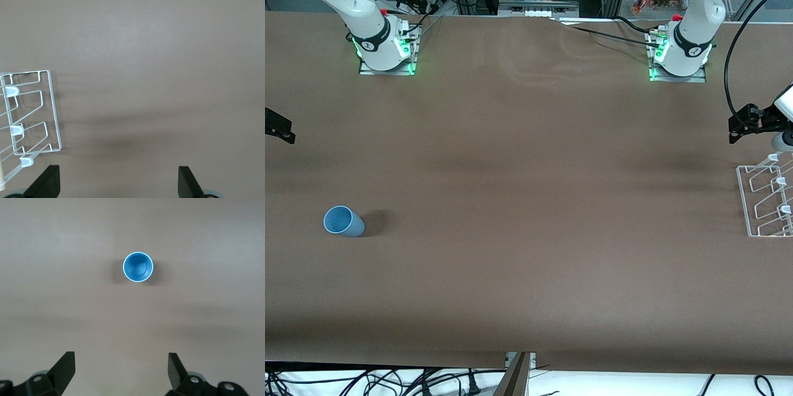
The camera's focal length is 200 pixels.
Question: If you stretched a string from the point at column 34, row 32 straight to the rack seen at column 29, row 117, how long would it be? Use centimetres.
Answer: 23.2 cm

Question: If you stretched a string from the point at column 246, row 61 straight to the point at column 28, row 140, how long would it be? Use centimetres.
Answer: 64.5 cm

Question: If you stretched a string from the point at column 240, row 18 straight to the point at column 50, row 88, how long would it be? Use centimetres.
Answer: 54.7 cm

